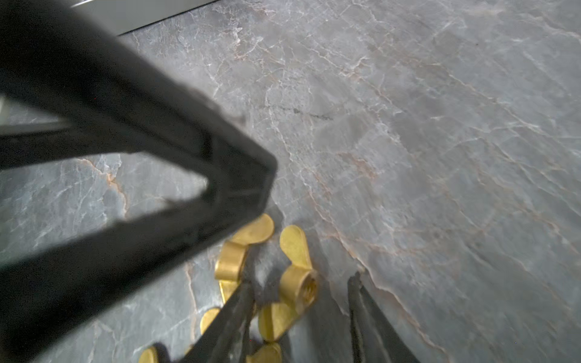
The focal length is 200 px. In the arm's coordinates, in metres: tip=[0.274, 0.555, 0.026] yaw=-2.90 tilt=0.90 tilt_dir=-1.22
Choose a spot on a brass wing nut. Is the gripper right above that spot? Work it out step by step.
Brass wing nut: pixel (279, 314)
Where the gripper would land: (295, 293)
Error right in the image ≈ -0.007 m
Error up in the image ≈ -0.009 m
Image right, in the arm's axes = (cos(yaw), sin(yaw)) = (cos(-2.90), sin(-2.90)) = (-0.971, -0.239)
Image up, in the arm's axes = (-sin(yaw), cos(yaw)) = (0.239, -0.971)
Move = error right × image right + error up × image up = -0.007 × (-0.971, -0.239) + (-0.009) × (0.239, -0.971) = (0.005, 0.010) m
Goal = tip + move = (0.274, 0.555) + (0.005, 0.010) = (0.279, 0.565) m
Length of the move = √(0.005² + 0.010²) = 0.011 m
Lined up (within 0.02 m)? 0.011 < 0.02, so yes
